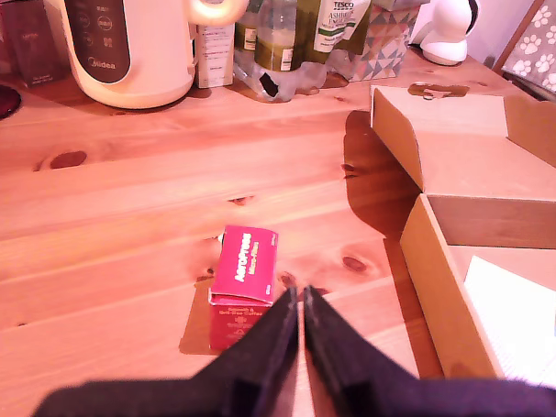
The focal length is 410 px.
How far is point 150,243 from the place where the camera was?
37.8cm

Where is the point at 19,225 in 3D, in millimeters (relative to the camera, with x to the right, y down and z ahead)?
(-232, 16, 377)

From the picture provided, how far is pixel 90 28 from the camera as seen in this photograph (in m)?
0.435

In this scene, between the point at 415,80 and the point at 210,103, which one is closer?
the point at 210,103

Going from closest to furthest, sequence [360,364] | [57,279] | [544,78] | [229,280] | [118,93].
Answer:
[360,364]
[229,280]
[57,279]
[118,93]
[544,78]

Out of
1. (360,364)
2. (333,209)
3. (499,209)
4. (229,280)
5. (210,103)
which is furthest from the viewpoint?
(210,103)

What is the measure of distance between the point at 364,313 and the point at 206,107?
0.347 meters

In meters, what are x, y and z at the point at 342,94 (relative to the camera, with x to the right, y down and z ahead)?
(0.097, -0.170, 0.618)

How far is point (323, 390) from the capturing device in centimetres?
8.9

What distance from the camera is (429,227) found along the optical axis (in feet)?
1.129

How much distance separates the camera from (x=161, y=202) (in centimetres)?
41.7

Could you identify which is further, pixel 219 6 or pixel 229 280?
pixel 219 6

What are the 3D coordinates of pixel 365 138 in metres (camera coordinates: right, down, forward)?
(0.114, -0.091, 0.539)

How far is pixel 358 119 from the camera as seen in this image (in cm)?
57.3

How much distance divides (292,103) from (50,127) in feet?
1.003

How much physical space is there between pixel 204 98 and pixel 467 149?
34.3cm

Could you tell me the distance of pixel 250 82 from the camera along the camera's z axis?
579 mm

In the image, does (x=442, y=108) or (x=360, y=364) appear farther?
(x=442, y=108)

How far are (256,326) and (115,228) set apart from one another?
1.056 feet

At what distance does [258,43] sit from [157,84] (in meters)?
0.137

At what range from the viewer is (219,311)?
27.4cm

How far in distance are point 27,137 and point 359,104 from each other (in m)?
0.426

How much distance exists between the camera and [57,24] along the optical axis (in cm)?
51.9
